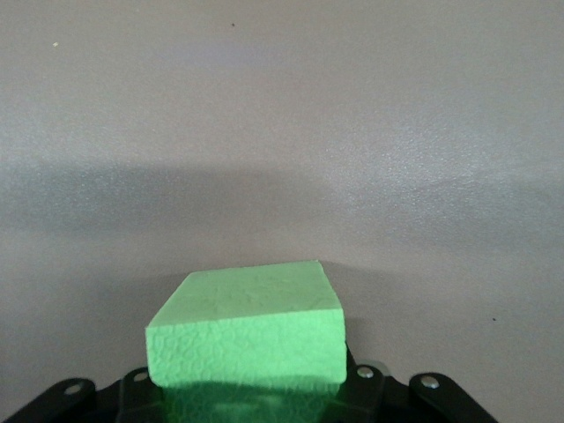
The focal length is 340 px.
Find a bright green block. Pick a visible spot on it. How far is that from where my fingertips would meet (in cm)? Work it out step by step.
Where the fingertips would meet: at (261, 337), depth ≈ 16.4 cm
Bright green block: at (261, 325), depth ≈ 10.5 cm
Ahead = object depth - fingertip depth = 10.5 - 16.4 = -5.9 cm
Right of the fingertips ≈ 0.4 cm
Down from the fingertips ≈ -2.5 cm
Straight-line distance = √(ahead² + right² + down²) = √((-5.9)² + 0.4² + (-2.5)²) = 6.4 cm
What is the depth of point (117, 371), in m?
0.166
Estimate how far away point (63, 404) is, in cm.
9.6
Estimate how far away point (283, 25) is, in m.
0.154
